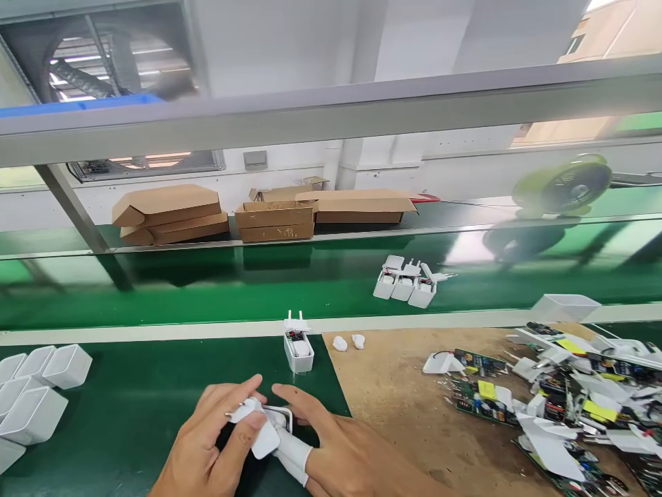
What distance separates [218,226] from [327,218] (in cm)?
42.0

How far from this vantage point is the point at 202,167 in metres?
1.829

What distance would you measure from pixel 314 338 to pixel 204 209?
610 mm

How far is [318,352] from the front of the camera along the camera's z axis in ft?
1.300

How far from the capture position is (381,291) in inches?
21.96

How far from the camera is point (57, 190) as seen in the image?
1.424 ft

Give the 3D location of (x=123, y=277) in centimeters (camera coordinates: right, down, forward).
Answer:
(-82.5, 16.3, 72.4)

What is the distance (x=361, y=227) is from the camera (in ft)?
3.253

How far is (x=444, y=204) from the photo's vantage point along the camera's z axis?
130.3 cm

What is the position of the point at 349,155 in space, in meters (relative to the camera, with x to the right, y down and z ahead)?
(0.122, -0.953, 1.911)

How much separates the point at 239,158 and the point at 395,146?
45.68 inches

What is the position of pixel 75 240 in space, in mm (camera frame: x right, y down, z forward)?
(-1323, -56, 847)

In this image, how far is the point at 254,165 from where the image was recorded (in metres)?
1.920

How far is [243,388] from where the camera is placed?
9.03 inches

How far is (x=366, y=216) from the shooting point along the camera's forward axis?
0.958m
